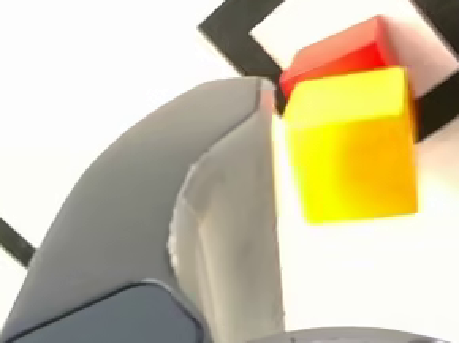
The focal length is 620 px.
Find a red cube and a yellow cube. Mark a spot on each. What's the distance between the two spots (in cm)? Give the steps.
Red cube: at (358, 49), depth: about 22.8 cm
Yellow cube: at (352, 139), depth: about 20.0 cm
Gap in the image plane: about 3.4 cm
Depth gap = 22.8 - 20.0 = 2.8 cm
Total distance = sqrt(gap in the image plane^2 + depth gap^2) = sqrt(3.4^2 + 2.8^2) = 4.4 cm
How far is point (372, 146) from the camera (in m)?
0.199
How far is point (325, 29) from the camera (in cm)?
26.8
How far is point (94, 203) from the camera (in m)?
0.085
